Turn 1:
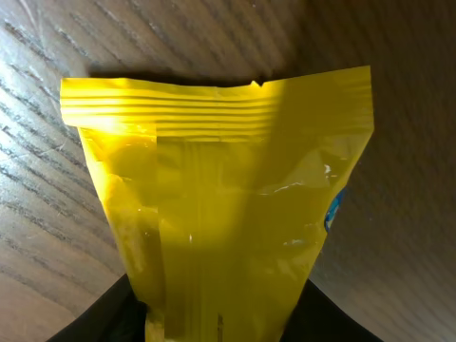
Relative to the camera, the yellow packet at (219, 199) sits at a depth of 0.07 meters.
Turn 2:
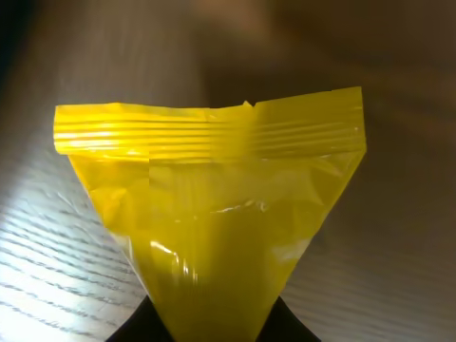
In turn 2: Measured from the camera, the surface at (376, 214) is 0.18 meters away.
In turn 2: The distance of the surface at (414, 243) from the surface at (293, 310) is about 0.08 meters.
